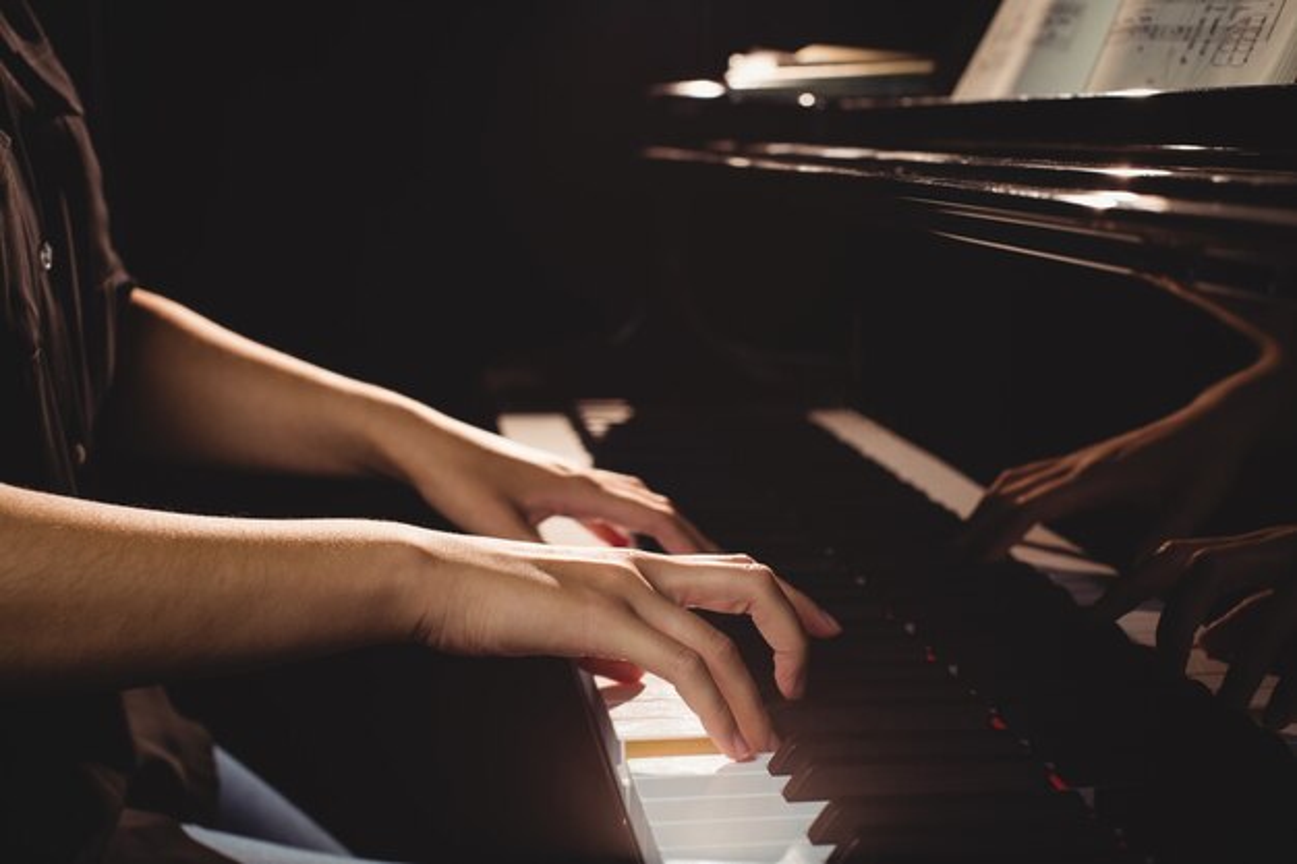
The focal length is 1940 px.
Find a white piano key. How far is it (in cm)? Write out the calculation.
Location: (730, 809)
Edges: (645, 809), (825, 804)
Apparent size = √((825 - 645)² + (809 - 804)²) = 180 px
True size ≈ 5.8 cm
Depth = focal length × true size / apparent size = 1940 × 5.8 / 180 = 62.5 cm
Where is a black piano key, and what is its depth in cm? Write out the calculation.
Location: (947, 813)
Edges: (811, 825), (1084, 807)
Apparent size = √((1084 - 811)² + (825 - 807)²) = 274 px
True size ≈ 8.6 cm
Depth = focal length × true size / apparent size = 1940 × 8.6 / 274 = 60.9 cm
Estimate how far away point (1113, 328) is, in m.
0.749
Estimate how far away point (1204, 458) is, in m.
0.676
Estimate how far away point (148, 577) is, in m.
0.602
